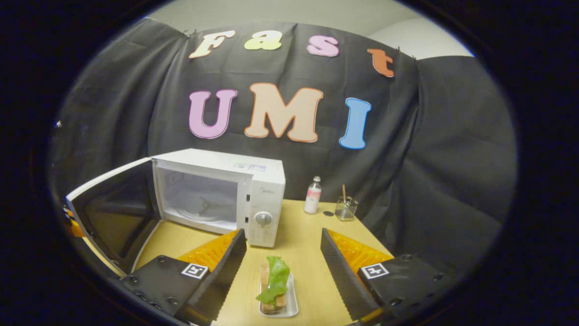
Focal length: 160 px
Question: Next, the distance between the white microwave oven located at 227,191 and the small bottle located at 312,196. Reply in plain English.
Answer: The 3D distance between the white microwave oven located at 227,191 and the small bottle located at 312,196 comes to 14.8 inches.

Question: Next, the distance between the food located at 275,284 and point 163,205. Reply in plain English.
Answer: The 3D distance between the food located at 275,284 and point 163,205 comes to 17.5 inches.

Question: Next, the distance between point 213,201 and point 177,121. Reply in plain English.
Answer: The 3D distance between point 213,201 and point 177,121 comes to 23.8 inches.

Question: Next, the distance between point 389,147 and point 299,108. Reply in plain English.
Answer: The 3D distance between point 389,147 and point 299,108 comes to 23.7 inches.

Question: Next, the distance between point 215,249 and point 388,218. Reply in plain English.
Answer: The 3D distance between point 215,249 and point 388,218 comes to 43.9 inches.

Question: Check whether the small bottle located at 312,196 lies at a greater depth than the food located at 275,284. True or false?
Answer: true

